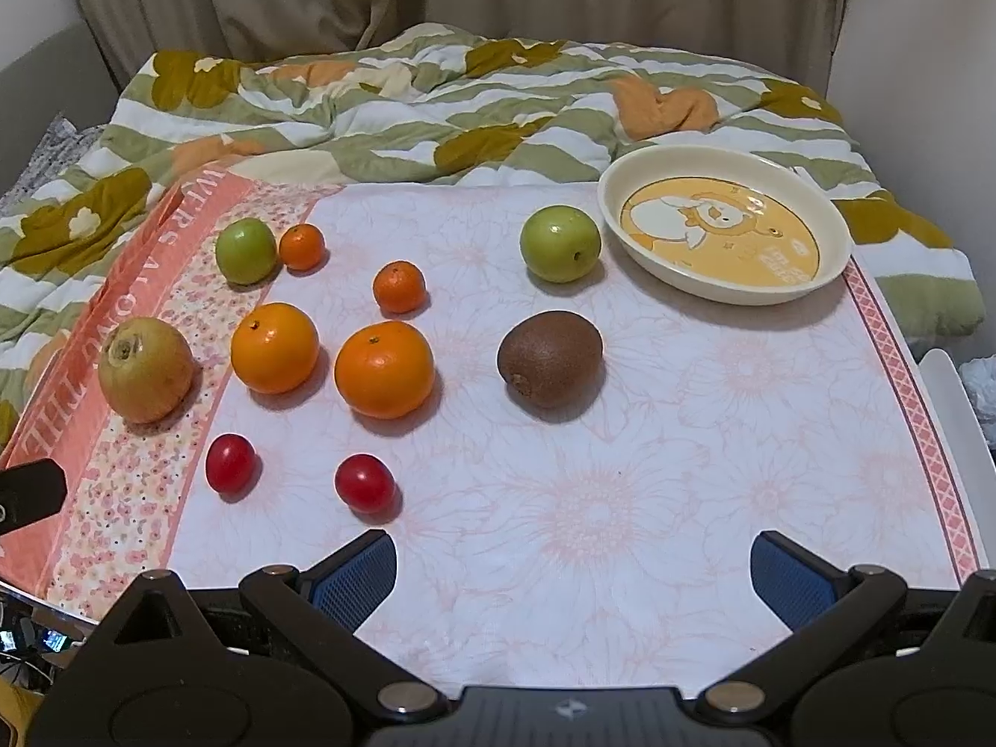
Q1. Is the cream bowl at (724, 225) a place that the yellow pear reaches by moving closer to the camera or farther from the camera?
A1. Farther.

Q2. which way does the yellow pear move in the image to get to the green apple, up or down?
A2. Up.

Q3. Is the gripper opening of 10 centimetres wide enough to fit around the green apple? Return a boolean.
A3. True

Q4. Going by the photo, to move the green apple to where the cream bowl at (724, 225) is, would you go right or left?
A4. Right.

Q5. To drag the brown kiwi across to the green apple, does it go up or down in the image?
A5. Up.

Q6. In the photo, compared with the cream bowl at (724, 225), is the brown kiwi down or up?
A6. Down.

Q7. From the camera's view, to reach the brown kiwi, which way must the cream bowl at (724, 225) travel horizontally?
A7. Left.

